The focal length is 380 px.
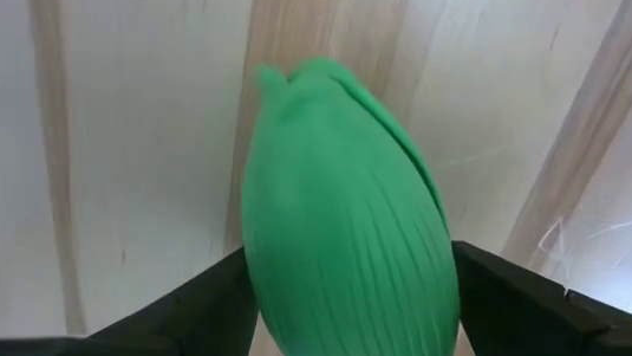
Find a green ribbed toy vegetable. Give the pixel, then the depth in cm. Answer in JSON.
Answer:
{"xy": [347, 235], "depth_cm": 7.2}

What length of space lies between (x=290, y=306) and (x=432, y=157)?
0.06m

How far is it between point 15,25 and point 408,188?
86 mm

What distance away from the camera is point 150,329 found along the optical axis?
0.06 meters

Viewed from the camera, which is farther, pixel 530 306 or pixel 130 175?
pixel 130 175

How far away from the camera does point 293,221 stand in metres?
0.07

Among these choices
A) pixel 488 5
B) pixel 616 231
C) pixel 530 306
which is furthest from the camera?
pixel 616 231

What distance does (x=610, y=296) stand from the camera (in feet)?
0.47

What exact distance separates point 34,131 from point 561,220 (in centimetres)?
15.0

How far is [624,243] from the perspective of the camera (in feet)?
0.43

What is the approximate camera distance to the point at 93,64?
85 mm

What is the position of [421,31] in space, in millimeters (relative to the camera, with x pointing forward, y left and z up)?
(91, -25, 34)

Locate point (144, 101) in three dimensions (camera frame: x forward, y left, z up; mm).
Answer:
(89, 40, 18)

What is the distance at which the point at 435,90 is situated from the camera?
0.10 m

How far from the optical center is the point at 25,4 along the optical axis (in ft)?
0.26

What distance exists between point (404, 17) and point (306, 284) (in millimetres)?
64

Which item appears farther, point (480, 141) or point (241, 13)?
point (480, 141)

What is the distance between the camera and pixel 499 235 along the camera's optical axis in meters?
0.12
